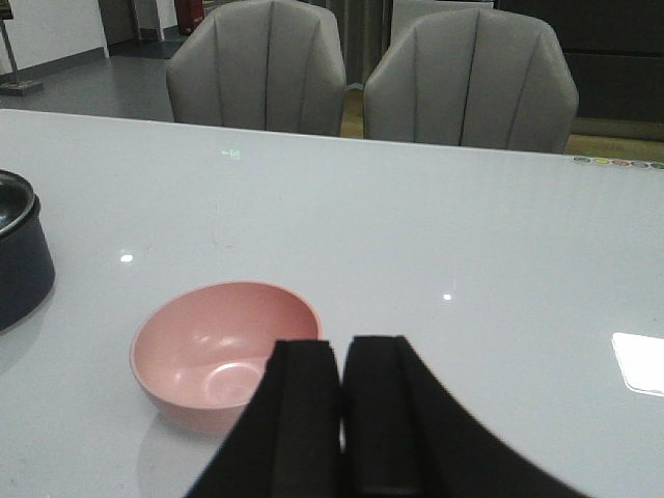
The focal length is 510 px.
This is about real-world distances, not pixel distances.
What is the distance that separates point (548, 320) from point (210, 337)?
30.5cm

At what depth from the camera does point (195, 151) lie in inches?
32.86

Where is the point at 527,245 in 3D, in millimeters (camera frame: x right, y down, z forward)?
(226, 10, 588)

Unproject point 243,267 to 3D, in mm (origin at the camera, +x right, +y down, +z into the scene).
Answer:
(-93, 33, 549)

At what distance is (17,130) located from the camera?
91.8cm

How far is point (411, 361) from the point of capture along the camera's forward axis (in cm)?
10.1

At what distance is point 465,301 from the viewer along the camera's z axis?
49.9cm

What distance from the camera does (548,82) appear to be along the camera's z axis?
109.6 cm

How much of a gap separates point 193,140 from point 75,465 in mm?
623

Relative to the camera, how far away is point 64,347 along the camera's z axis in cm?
44.2

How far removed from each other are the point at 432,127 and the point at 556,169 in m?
0.518

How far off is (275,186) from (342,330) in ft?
1.044

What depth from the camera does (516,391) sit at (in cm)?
40.1

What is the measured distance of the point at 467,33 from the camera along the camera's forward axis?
119.3cm

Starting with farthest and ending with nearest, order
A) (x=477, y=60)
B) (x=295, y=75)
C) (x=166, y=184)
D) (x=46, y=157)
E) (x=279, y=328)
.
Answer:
(x=295, y=75) → (x=477, y=60) → (x=46, y=157) → (x=166, y=184) → (x=279, y=328)

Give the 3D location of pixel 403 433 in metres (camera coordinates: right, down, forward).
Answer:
(0.012, 0.033, 0.085)

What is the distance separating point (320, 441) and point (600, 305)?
1.607ft

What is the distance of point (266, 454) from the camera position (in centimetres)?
7.7

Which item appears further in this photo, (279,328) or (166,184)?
(166,184)

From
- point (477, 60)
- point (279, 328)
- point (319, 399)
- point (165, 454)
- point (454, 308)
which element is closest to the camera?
point (319, 399)

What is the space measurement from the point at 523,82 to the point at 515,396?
3.056 feet

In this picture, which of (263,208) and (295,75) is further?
(295,75)

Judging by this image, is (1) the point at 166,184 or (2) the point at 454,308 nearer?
(2) the point at 454,308
